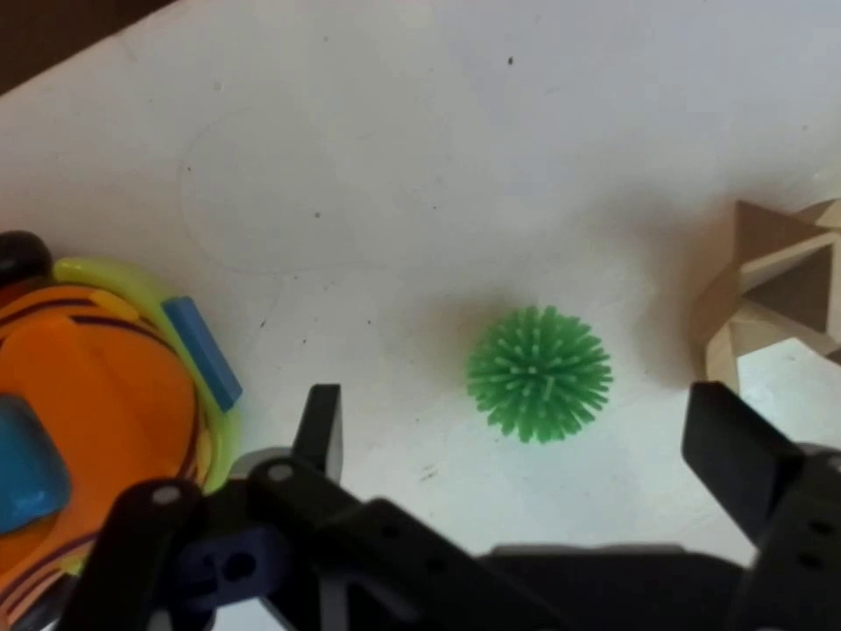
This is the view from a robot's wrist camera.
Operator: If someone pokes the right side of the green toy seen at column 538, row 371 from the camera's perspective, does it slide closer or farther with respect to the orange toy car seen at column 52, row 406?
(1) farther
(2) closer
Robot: (2) closer
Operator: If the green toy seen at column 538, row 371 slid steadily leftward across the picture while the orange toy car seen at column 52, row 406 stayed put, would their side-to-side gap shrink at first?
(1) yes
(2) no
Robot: (1) yes
